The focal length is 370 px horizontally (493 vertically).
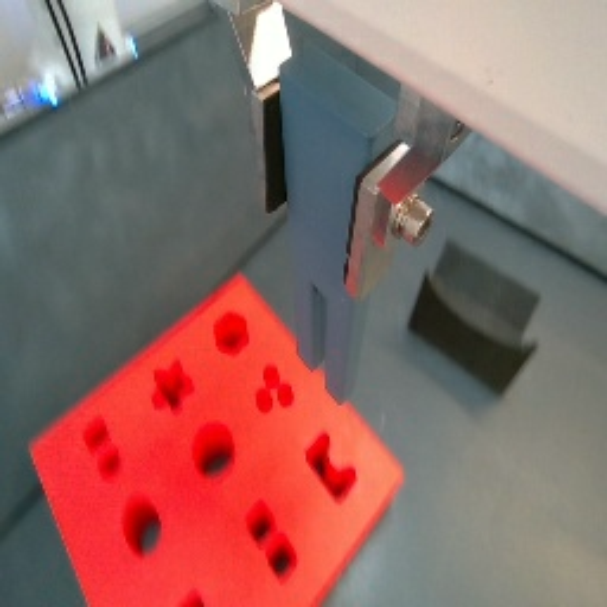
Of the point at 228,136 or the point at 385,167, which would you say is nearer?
the point at 385,167

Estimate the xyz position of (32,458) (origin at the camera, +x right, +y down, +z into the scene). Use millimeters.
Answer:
(-248, 107, 344)

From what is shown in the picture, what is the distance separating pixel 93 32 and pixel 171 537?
20.10 inches

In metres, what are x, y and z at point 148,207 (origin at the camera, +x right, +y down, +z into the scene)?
(-0.166, -0.083, 0.414)

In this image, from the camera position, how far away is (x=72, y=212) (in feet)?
1.206

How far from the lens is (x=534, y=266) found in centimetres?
51.4

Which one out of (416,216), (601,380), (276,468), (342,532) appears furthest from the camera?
(601,380)

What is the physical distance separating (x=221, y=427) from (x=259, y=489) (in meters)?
0.057

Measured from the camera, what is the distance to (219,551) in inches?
11.18

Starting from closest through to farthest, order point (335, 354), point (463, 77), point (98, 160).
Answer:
1. point (463, 77)
2. point (335, 354)
3. point (98, 160)

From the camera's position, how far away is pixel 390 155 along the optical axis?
0.350ft

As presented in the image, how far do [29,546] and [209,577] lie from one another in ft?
0.582

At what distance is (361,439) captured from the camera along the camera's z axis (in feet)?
1.087

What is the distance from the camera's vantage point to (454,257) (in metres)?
0.477

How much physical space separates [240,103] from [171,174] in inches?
4.97

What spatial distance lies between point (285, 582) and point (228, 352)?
19.3 cm

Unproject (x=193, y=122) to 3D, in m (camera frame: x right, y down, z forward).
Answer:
(-0.126, -0.168, 0.450)

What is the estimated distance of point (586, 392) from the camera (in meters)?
0.421

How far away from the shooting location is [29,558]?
320mm

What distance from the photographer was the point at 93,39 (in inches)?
20.21

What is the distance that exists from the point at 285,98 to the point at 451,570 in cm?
33.9

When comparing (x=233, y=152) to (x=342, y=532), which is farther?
(x=233, y=152)

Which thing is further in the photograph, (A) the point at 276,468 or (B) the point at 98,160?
(B) the point at 98,160
